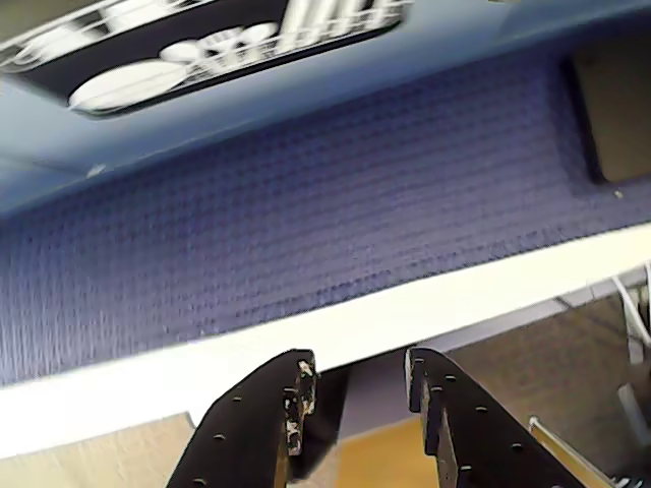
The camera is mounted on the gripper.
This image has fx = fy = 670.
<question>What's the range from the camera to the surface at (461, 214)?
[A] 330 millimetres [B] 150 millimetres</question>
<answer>A</answer>
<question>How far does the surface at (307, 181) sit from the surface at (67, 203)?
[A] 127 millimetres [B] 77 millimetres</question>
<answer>A</answer>
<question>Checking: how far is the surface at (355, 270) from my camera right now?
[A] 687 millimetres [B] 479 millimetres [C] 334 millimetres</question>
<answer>C</answer>
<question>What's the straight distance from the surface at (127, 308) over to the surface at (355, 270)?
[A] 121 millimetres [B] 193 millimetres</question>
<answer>A</answer>
